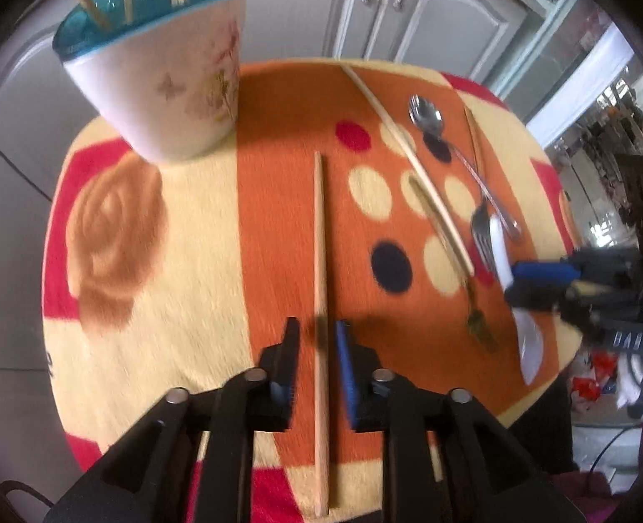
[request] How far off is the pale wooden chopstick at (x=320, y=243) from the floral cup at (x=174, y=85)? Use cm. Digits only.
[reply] 11.7
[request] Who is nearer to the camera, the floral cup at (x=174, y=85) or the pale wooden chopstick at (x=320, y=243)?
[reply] floral cup
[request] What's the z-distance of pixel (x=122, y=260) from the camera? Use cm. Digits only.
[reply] 12.5
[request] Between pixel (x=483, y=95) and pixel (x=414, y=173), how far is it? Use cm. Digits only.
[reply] 24.3
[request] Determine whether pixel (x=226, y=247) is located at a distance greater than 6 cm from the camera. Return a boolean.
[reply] True
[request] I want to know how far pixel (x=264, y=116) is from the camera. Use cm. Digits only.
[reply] 17.1
